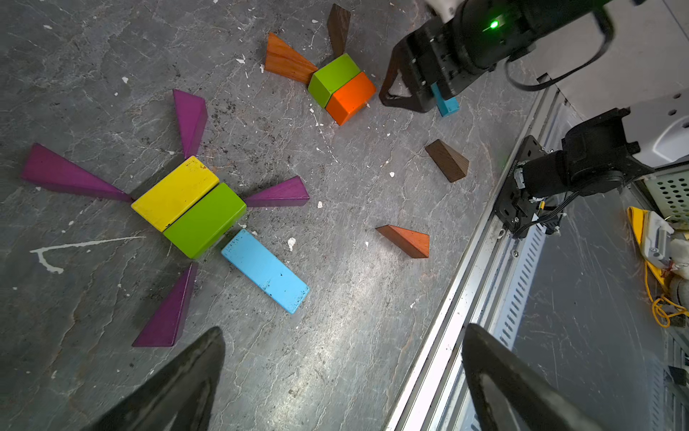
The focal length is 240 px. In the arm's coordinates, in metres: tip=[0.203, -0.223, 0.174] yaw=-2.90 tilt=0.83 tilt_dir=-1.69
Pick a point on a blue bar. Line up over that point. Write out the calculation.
Blue bar: pixel (245, 252)
Where the gripper would land: (286, 309)
Offset right in the picture ≈ -0.042 m
Offset up in the picture ≈ 0.047 m
Picture right, in the arm's axes = (cos(yaw), sin(yaw)) = (cos(-2.90), sin(-2.90)) = (-0.971, -0.239)
Picture up, in the arm's axes = (-sin(yaw), cos(yaw)) = (0.239, -0.971)
Move = offset right · picture right + offset up · picture up = -0.042 · (-0.971, -0.239) + 0.047 · (0.239, -0.971) = (0.052, -0.036) m
Goal = tip + move = (0.203, -0.223) + (0.052, -0.036) = (0.255, -0.259) m
Length of the move = √(0.052² + (-0.036)²) = 0.063 m
Lined up to begin with (within 0.02 m)? 0.063 ≥ 0.02, so no
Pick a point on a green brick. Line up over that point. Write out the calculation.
Green brick: pixel (199, 228)
Where the gripper would land: (286, 309)
Offset right in the picture ≈ -0.078 m
Offset up in the picture ≈ 0.063 m
Picture right, in the arm's axes = (cos(yaw), sin(yaw)) = (cos(-2.90), sin(-2.90)) = (-0.971, -0.239)
Picture up, in the arm's axes = (-sin(yaw), cos(yaw)) = (0.239, -0.971)
Move = offset right · picture right + offset up · picture up = -0.078 · (-0.971, -0.239) + 0.063 · (0.239, -0.971) = (0.091, -0.043) m
Goal = tip + move = (0.203, -0.223) + (0.091, -0.043) = (0.294, -0.266) m
Length of the move = √(0.091² + (-0.043)²) = 0.101 m
Lined up to begin with (within 0.02 m)? 0.101 ≥ 0.02, so no
